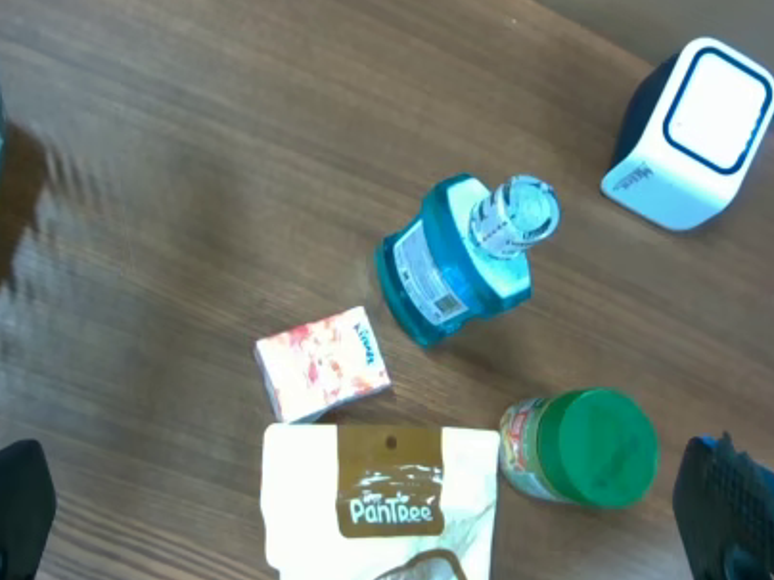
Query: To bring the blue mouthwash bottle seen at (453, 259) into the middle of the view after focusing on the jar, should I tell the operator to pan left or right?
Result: left
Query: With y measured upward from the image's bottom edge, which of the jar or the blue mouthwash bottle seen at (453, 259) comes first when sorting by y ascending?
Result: the jar
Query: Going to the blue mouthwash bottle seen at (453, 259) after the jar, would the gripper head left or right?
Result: left
